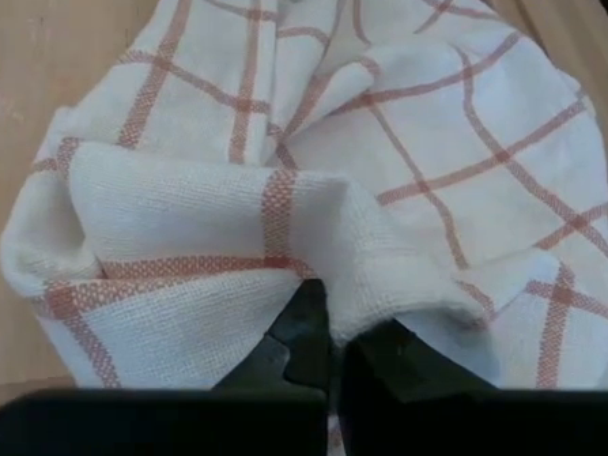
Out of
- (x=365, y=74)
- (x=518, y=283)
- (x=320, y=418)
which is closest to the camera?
(x=320, y=418)

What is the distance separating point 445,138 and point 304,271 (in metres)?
0.152

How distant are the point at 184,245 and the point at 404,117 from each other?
0.516ft

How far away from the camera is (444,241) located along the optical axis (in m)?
0.209

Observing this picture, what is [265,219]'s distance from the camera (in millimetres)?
124

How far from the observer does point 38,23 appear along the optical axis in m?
0.183

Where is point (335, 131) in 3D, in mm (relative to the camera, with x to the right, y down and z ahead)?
(15, -48, 220)

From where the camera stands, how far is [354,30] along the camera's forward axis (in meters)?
0.253

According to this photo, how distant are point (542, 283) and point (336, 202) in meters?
0.114

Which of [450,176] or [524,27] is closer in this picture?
[450,176]

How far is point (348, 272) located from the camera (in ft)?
0.344

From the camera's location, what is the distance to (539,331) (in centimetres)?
17.6

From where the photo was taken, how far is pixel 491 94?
0.847ft

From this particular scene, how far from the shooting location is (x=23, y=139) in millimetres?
161

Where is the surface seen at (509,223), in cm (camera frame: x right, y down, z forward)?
(10.3, -0.2, 22.5)

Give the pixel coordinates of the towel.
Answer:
(362,264)

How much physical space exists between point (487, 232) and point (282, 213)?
0.136 m

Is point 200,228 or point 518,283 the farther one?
point 518,283
